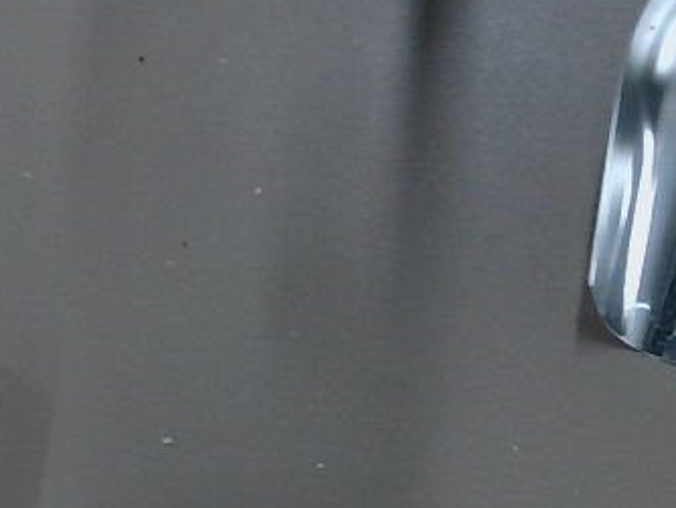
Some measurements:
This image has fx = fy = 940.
What distance is the spot at (602, 243) from the camera at?
Answer: Around 31.4 centimetres
what's the real distance the spot at (65, 71) to the spot at (29, 474)
Answer: Around 15.0 centimetres
Find the depth of the spot at (565, 385).
Answer: Around 32.9 centimetres
Judging from the image, how far is the spot at (565, 385) from the spot at (310, 239)?
Answer: Around 10.8 centimetres
